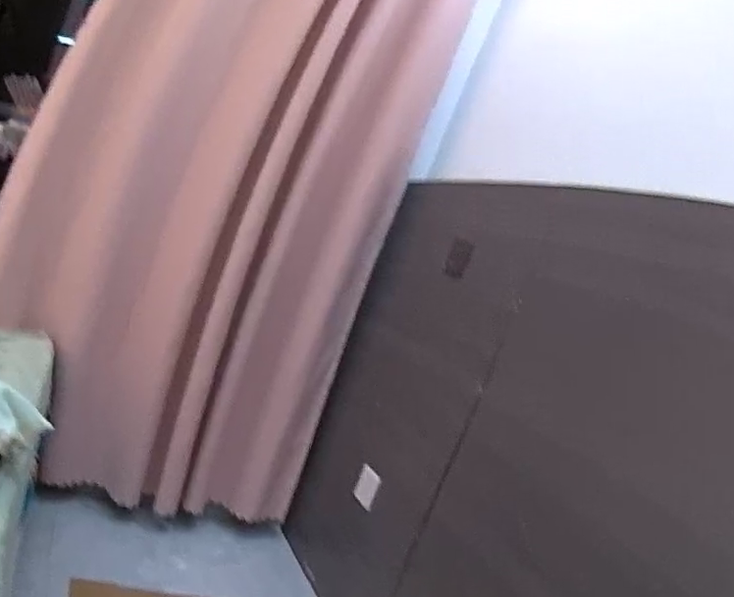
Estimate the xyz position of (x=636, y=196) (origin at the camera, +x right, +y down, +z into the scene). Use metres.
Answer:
(0.483, -0.212, 1.033)

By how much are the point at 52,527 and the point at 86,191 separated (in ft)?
2.87

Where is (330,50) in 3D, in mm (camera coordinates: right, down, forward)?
(-99, -692, 1568)

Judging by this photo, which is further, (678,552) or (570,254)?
(570,254)

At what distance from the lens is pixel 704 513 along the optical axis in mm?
697

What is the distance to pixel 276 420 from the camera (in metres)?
1.68

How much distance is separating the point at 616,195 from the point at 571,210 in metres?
0.12

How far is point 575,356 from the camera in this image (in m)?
1.03

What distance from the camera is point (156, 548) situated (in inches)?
57.22

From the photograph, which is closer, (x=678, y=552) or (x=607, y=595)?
(x=678, y=552)

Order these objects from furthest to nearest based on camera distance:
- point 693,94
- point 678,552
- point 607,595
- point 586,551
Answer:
point 693,94, point 586,551, point 607,595, point 678,552

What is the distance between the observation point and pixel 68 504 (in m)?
1.50

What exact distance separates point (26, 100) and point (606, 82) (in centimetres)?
159.0

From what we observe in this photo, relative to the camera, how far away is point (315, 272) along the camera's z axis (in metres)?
1.69

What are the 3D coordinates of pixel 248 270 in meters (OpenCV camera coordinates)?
(-0.313, -0.083, 1.609)

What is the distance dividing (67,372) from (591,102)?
1.44m

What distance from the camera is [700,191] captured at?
3.100ft

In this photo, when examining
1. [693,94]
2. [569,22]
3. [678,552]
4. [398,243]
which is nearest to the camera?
[678,552]

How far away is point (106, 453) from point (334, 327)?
2.408ft

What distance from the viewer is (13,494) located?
722 mm

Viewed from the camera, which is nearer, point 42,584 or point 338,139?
point 42,584

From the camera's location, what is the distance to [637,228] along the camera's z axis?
1.01 meters

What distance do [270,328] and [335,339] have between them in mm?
203
